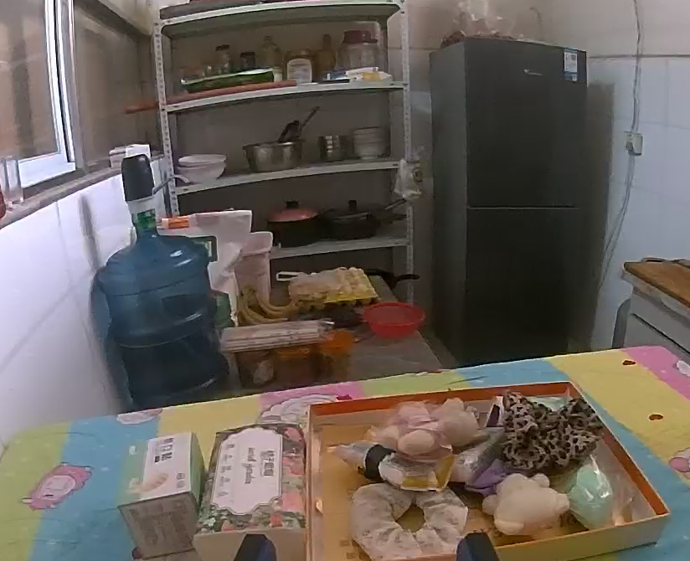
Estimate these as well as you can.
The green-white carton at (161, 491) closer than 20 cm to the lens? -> No
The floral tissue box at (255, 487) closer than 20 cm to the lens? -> No
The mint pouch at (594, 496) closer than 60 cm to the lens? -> Yes
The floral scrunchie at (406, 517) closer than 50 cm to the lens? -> Yes
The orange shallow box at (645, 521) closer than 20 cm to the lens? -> No
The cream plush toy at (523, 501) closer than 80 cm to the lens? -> Yes
